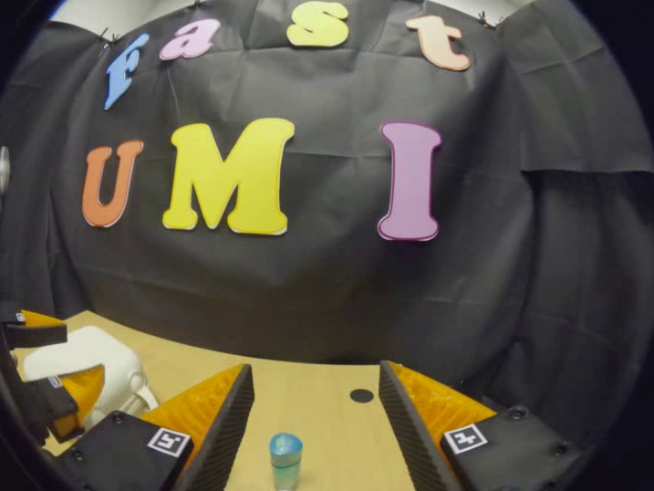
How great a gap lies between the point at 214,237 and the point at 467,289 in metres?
0.677

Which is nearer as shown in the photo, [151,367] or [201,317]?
[151,367]

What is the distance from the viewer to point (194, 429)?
0.241 feet

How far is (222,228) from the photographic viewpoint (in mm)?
676

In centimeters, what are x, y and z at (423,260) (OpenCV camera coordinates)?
(24.1, 4.2, 69.0)

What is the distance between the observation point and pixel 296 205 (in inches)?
26.09

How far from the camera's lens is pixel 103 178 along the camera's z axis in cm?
73.6

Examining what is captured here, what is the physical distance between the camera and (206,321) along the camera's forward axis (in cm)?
70.1

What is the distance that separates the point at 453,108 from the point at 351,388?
871 millimetres

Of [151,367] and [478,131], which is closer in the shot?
[151,367]

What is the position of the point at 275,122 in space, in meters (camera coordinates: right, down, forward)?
(-0.127, -0.352, 0.662)

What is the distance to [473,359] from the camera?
0.729 metres

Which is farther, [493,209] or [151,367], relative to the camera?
[493,209]

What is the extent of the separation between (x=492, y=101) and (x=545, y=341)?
85.6cm

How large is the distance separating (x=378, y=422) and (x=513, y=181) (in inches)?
31.57

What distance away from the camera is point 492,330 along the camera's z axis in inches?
28.61

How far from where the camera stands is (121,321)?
73.5 centimetres
